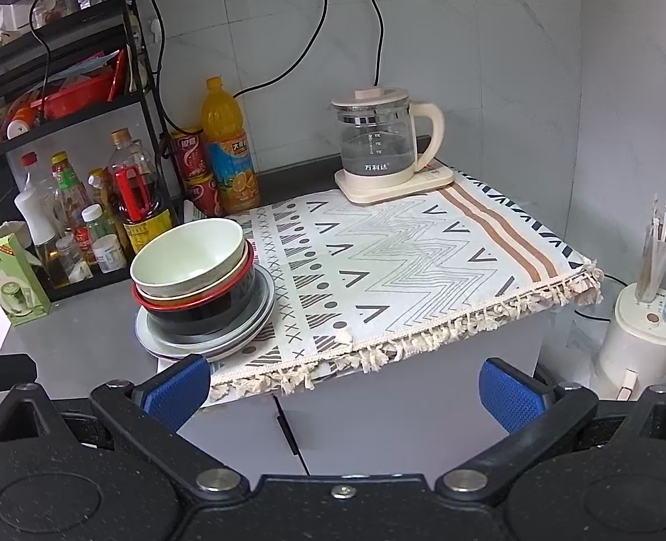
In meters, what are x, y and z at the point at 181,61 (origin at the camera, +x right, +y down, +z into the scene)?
(-0.295, -0.400, 0.698)

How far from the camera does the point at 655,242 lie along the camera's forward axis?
0.683 metres

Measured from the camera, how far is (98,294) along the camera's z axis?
0.664m

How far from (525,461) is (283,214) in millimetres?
751

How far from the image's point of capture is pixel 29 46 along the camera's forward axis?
0.518 meters

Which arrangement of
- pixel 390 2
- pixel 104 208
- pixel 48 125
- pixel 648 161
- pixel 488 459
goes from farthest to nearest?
pixel 648 161, pixel 390 2, pixel 104 208, pixel 48 125, pixel 488 459

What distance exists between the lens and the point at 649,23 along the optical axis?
2.158ft

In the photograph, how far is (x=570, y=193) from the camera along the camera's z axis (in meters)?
1.183

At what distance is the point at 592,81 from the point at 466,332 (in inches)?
36.25

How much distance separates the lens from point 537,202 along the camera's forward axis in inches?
45.59

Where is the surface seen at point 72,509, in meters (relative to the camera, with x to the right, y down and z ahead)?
(-0.037, 0.034, 0.044)

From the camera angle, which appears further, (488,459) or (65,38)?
(65,38)

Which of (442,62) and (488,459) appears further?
(442,62)

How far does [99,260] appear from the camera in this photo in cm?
67.2

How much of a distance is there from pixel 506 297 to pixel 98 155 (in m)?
0.779

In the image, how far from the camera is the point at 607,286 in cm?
109.6

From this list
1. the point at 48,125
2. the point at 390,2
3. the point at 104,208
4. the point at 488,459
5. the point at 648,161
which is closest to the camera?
the point at 488,459

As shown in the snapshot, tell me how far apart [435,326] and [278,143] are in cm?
53.7

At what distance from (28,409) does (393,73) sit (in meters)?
0.913

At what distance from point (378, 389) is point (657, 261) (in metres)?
0.662

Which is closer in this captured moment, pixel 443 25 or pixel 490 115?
pixel 443 25

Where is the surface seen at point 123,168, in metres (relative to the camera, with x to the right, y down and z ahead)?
(-0.339, -0.162, 0.604)

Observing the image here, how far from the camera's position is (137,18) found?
60.0cm
